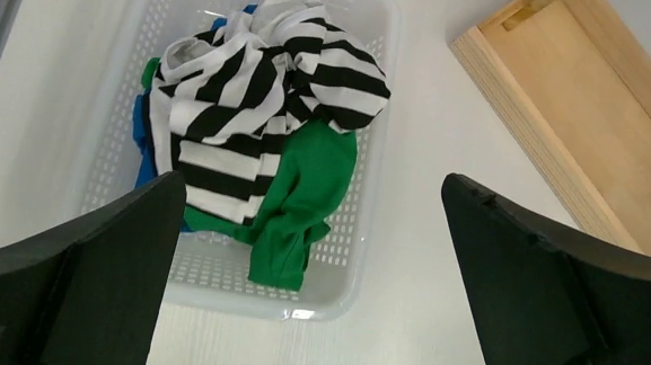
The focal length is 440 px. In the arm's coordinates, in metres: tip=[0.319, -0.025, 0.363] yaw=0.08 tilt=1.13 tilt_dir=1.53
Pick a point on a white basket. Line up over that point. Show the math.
White basket: pixel (108, 115)
Spot straight below the gripper: (248, 214)
Error right in the picture ≈ -0.126 m
Error up in the picture ≈ 0.082 m
Picture right, in the arm's axes = (cos(yaw), sin(yaw)) = (cos(0.08), sin(0.08)) = (0.997, 0.080)
Picture up, in the arm's axes = (-sin(yaw), cos(yaw)) = (-0.080, 0.997)
Move = error right * picture right + error up * picture up = -0.126 * (0.997, 0.080) + 0.082 * (-0.080, 0.997) = (-0.132, 0.072) m
Target = tip + move = (0.319, -0.025) + (-0.132, 0.072) = (0.187, 0.047) m
Distance to move = sqrt((-0.132)^2 + 0.072^2) = 0.150 m
Lined up already (within 0.02 m)? 0.150 >= 0.02, so no
